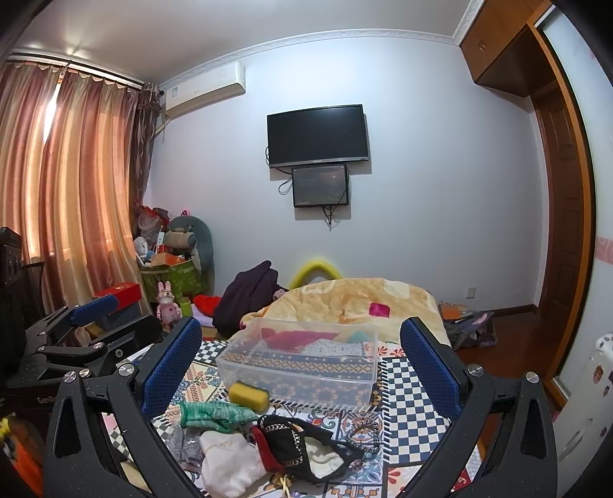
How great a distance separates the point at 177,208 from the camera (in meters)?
1.983

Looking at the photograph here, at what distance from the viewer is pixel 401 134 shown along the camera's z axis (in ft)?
4.794

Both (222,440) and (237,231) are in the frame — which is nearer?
(222,440)

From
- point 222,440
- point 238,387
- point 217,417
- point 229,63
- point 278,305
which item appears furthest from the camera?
point 229,63

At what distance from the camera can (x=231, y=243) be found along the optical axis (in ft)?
6.295

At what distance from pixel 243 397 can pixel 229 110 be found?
6.837 feet

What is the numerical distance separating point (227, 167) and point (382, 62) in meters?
1.570

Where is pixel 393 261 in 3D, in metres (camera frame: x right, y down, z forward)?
(0.692, 0.052, 1.654)

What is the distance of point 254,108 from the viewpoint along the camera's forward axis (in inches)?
65.46

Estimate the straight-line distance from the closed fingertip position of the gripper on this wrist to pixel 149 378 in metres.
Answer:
0.086

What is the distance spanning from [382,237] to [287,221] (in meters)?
0.712

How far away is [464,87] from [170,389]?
7.589 ft

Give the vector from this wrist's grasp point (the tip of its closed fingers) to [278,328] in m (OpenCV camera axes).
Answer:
(-0.046, 0.121, 0.353)

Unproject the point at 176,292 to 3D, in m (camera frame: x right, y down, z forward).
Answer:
(-0.922, 0.287, 1.587)

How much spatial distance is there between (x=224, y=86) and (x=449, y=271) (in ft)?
7.667

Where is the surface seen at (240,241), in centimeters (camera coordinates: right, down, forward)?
(-48.6, -10.5, 189.8)

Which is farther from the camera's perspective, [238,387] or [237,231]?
[237,231]

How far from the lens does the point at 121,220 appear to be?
1.549 metres

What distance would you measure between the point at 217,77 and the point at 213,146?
651 millimetres

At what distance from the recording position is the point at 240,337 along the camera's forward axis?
421mm

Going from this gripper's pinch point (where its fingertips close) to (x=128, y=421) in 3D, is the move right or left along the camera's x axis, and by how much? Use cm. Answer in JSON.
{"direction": "left", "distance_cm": 5.0}

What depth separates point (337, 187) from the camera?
5.167ft

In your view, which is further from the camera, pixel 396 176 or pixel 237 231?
pixel 237 231

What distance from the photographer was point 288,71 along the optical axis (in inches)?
60.48

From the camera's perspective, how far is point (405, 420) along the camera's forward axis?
0.859 feet

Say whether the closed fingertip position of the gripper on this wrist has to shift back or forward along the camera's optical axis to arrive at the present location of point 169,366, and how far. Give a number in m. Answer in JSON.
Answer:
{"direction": "back", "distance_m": 0.052}

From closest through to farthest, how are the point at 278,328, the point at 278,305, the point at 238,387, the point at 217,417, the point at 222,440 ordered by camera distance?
the point at 222,440
the point at 217,417
the point at 238,387
the point at 278,328
the point at 278,305
